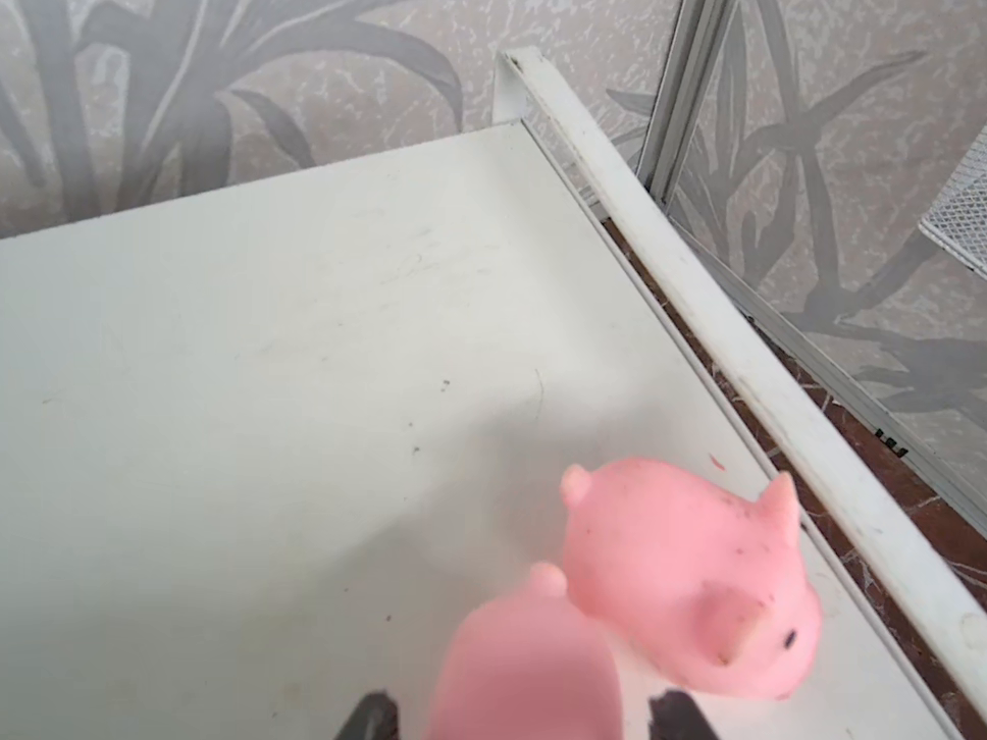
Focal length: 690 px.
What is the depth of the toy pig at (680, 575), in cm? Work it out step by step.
Physical size: about 4.1 cm
Opposite edges: (564, 563), (812, 590)
Size in the image = sqrt((812 - 564)^2 + (590 - 563)^2) = 249 px
Depth = focal length * physical size / size in the image = 690 * 4.1 / 249 = 11.4 cm
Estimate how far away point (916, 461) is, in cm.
61.7
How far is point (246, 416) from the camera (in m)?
0.146
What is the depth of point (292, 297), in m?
0.165
